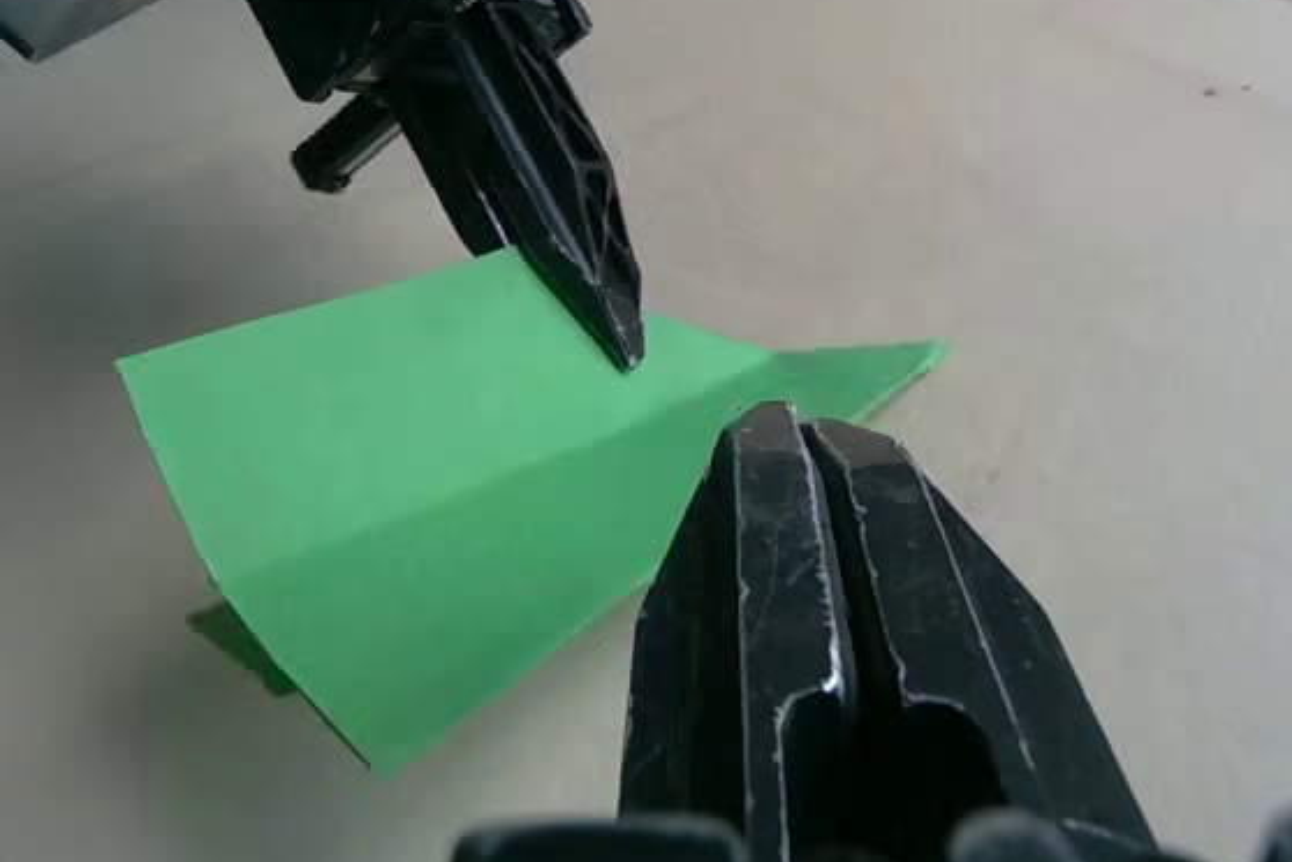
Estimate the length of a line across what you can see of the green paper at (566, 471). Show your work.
Actual size ~ 13.8 cm
Opposite edges: (213, 576), (931, 364)
Size in pixels = sqrt((931 - 213)**2 + (576 - 364)**2) = 749 px
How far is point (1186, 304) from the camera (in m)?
0.200
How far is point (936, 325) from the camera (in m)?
0.205
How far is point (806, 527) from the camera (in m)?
0.070
